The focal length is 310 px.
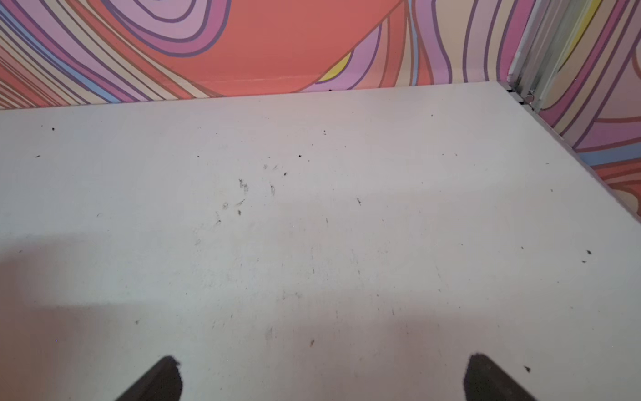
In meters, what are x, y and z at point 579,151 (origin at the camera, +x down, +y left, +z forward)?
(-0.053, -0.300, 0.354)

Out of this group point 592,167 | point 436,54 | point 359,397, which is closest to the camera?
point 359,397

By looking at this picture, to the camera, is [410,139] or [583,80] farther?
[583,80]

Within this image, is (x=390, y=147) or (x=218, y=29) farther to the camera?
(x=218, y=29)

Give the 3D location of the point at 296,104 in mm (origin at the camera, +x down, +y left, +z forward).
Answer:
(-105, 29, 358)

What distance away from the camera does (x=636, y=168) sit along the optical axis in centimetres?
29.4

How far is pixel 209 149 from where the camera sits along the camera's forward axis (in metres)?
0.305

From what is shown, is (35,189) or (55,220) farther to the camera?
(35,189)

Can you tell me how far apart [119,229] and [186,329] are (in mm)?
107

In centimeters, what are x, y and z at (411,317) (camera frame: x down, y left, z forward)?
(6.6, -5.4, 18.5)

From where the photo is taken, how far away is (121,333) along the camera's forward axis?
0.601 feet

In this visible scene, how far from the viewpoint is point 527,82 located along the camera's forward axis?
39.3 cm

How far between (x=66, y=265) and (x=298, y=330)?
0.174 m

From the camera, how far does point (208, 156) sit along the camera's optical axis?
298 millimetres

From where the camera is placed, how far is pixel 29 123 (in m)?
0.348

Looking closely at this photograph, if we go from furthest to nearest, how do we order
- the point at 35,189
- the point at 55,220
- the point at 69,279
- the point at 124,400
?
the point at 35,189 → the point at 55,220 → the point at 69,279 → the point at 124,400

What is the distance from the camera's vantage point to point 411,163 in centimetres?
28.2

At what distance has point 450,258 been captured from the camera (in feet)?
0.697

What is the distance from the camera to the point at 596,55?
1.069ft

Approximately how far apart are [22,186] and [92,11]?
20.3cm

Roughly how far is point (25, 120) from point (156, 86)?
146 mm

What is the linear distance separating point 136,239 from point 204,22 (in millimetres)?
258

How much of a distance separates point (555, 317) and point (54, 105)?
57.9 cm
